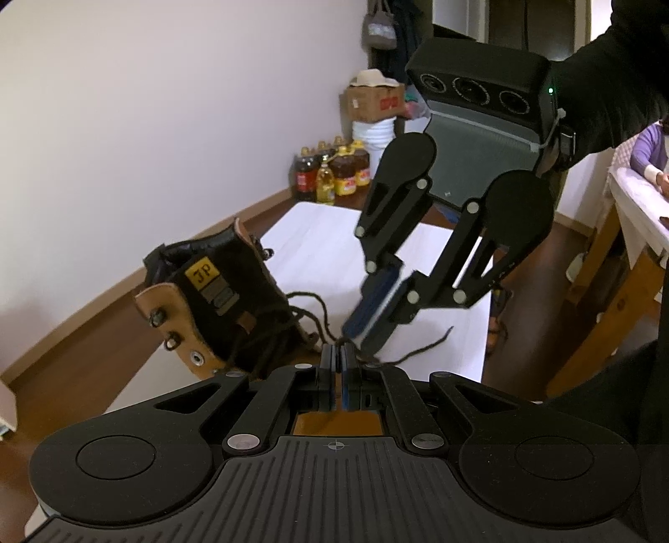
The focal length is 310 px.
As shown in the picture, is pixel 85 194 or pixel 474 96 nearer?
pixel 474 96

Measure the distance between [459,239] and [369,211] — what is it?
0.060 metres

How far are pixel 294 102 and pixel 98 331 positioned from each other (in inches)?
67.82

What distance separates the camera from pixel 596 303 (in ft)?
4.166

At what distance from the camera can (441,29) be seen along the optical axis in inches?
78.65

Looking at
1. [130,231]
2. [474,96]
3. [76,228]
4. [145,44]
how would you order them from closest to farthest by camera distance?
[474,96], [145,44], [76,228], [130,231]

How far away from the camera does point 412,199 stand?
6.63 inches

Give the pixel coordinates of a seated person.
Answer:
[648,146]

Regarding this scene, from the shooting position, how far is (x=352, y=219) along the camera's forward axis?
1.889 ft

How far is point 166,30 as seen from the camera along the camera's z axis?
3.058 feet

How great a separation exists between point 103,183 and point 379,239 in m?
1.466

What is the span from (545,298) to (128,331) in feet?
6.737

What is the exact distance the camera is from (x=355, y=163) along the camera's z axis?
1.961 metres

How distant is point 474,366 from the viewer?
0.327 metres

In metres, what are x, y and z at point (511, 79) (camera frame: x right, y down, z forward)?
(0.073, -0.081, 0.096)

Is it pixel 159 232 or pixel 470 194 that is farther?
pixel 159 232

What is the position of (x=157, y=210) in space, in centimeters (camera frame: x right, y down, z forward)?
(-90.6, -32.5, 139.2)

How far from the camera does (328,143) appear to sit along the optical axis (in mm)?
2145

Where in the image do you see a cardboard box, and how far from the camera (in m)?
(372, 100), 1.865 m

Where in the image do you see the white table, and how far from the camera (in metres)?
(326, 238), 0.530 metres
